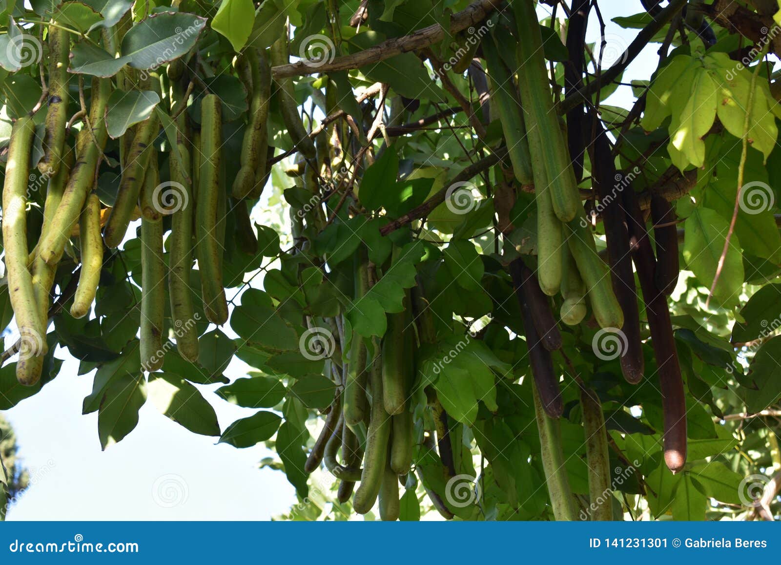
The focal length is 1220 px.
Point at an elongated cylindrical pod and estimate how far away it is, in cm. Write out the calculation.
Location: (659, 339)
Edges: (631, 189), (683, 466)
Span in pixels = √((683 − 631)² + (466 − 189)²) = 282 px
Physical span ≈ 33.3 cm
Distance = focal length × physical span / span in pixels = 1220 × 33.3 / 282 = 144.1 cm
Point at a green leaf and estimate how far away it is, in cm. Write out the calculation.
Location: (142, 45)
Edges: (69, 70), (205, 24)
Span in pixels = √((205 − 69)² + (70 − 24)²) = 144 px
Physical span ≈ 15.7 cm
Distance = focal length × physical span / span in pixels = 1220 × 15.7 / 144 = 133.0 cm
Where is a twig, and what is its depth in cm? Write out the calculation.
Location: (740, 174)
Edges: (708, 305), (769, 43)
Span in pixels = √((769 − 708)² + (305 − 43)²) = 269 px
Physical span ≈ 29.5 cm
Distance = focal length × physical span / span in pixels = 1220 × 29.5 / 269 = 133.8 cm
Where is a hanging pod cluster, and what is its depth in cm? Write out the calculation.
Location: (379, 410)
Edges: (367, 511), (395, 251)
Span in pixels = √((395 − 367)² + (511 − 251)²) = 262 px
Physical span ≈ 33.8 cm
Distance = focal length × physical span / span in pixels = 1220 × 33.8 / 262 = 157.4 cm
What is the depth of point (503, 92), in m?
1.515
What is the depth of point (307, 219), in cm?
198.5
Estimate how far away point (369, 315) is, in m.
1.513
